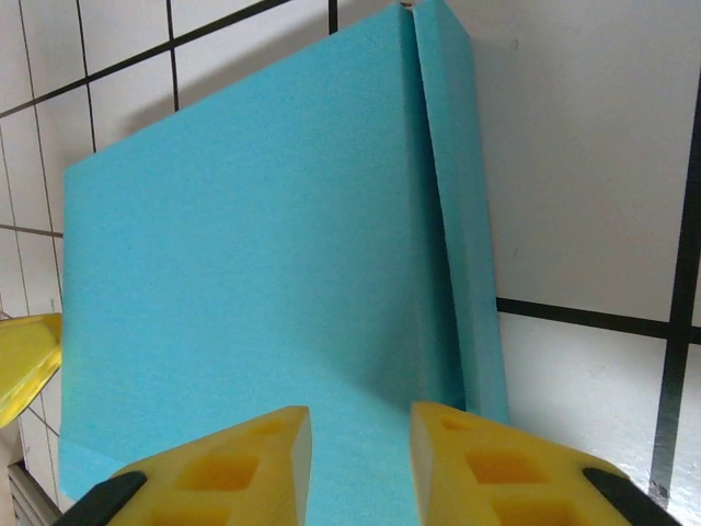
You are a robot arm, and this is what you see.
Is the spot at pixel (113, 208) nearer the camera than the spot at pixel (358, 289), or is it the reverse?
The spot at pixel (358, 289) is nearer.

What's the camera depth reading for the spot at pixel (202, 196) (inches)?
Somewhere near 5.8in.

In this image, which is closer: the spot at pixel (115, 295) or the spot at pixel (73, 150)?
The spot at pixel (115, 295) is nearer the lens.

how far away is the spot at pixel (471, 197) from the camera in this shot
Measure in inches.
I'd say 4.2in.

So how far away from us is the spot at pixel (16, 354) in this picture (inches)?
It's about 8.1in away.

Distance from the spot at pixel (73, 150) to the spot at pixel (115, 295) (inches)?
6.6in or so.

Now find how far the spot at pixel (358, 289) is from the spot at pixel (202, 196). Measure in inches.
Close to 2.8in.

